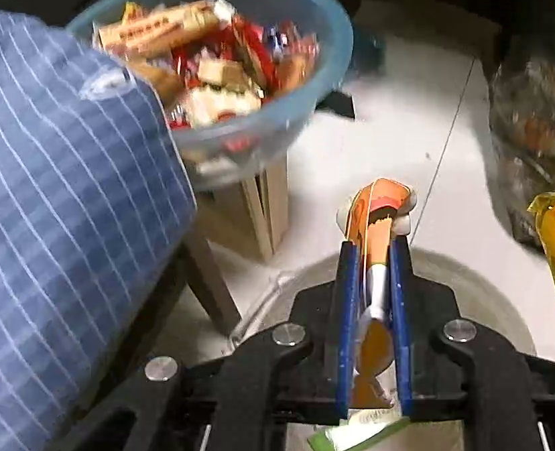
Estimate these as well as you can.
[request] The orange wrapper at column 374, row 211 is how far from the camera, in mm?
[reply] 135 mm
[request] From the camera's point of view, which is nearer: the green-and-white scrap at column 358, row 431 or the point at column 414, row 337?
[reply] The point at column 414, row 337
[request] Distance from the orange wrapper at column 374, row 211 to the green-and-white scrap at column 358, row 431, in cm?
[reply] 42 cm
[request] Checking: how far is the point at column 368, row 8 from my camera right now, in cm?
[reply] 114 cm
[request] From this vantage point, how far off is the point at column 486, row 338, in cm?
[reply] 7 cm
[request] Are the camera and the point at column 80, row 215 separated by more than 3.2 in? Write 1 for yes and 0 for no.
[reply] 1
